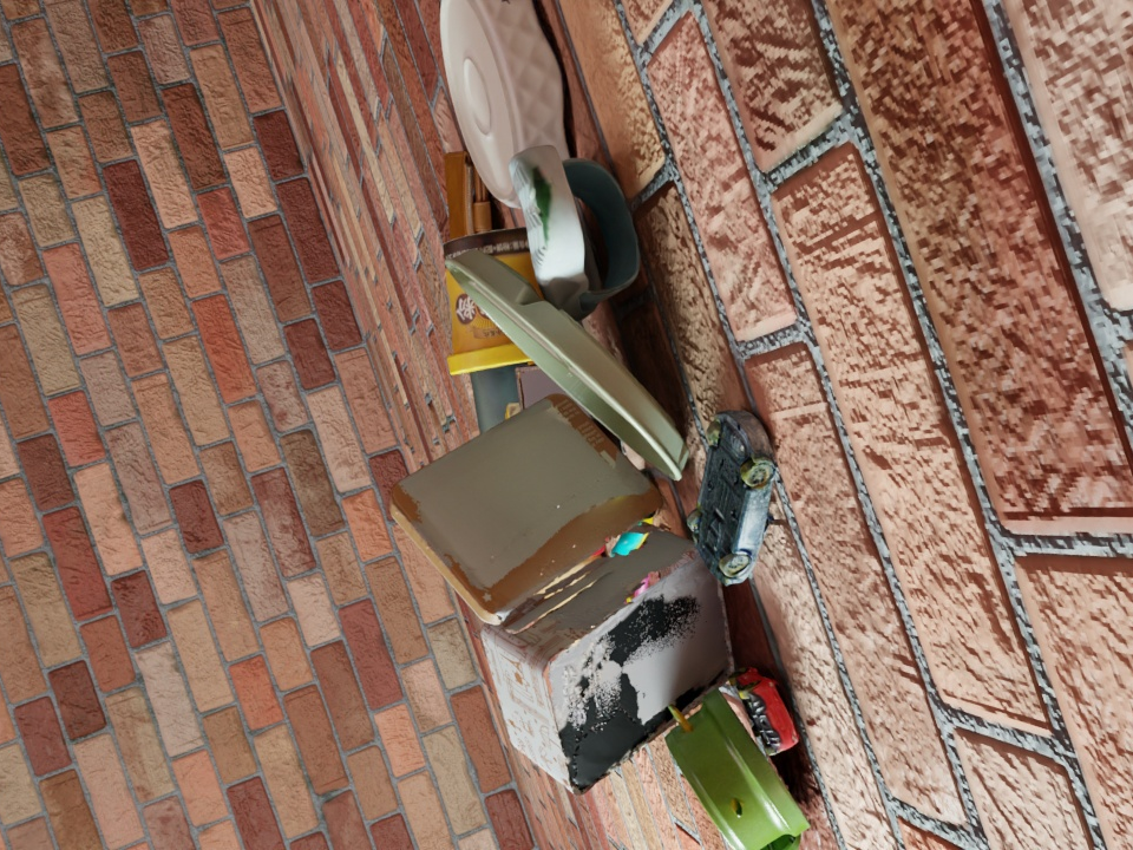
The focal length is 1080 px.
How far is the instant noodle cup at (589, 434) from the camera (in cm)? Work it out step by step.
Opposite edges: (507, 404), (614, 537)
True size ~ 15.8 cm
Size in the image = sqrt((614 - 507)**2 + (537 - 404)**2) = 171 px
Depth = focal length * true size / size in the image = 1080 * 15.8 / 171 = 99.8 cm
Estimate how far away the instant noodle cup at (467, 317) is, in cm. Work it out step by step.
Opposite edges: (493, 229), (495, 368)
True size ~ 12.1 cm
Size in the image = sqrt((495 - 493)**2 + (368 - 229)**2) = 139 px
Depth = focal length * true size / size in the image = 1080 * 12.1 / 139 = 94.0 cm
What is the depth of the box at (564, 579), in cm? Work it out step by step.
Opposite edges: (481, 432), (657, 736)
True size ~ 26.3 cm
Size in the image = sqrt((657 - 481)**2 + (736 - 432)**2) = 351 px
Depth = focal length * true size / size in the image = 1080 * 26.3 / 351 = 80.9 cm
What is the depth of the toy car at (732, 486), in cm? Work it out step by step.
Opposite edges: (755, 416), (717, 579)
True size ~ 10.7 cm
Size in the image = sqrt((755 - 717)**2 + (579 - 416)**2) = 167 px
Depth = focal length * true size / size in the image = 1080 * 10.7 / 167 = 69.2 cm
